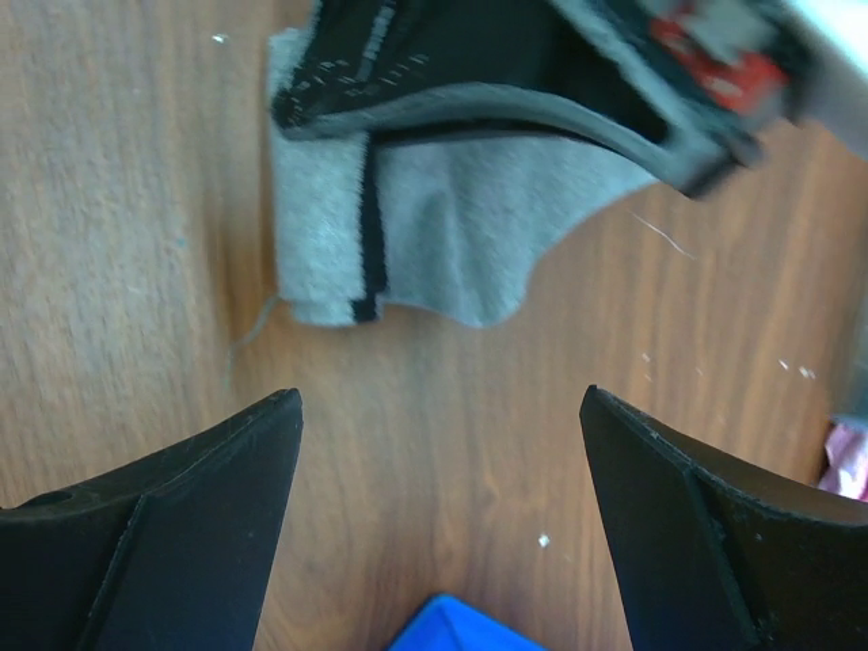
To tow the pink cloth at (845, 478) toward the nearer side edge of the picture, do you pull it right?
yes
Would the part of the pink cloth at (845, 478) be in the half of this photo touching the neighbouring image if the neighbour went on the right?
yes
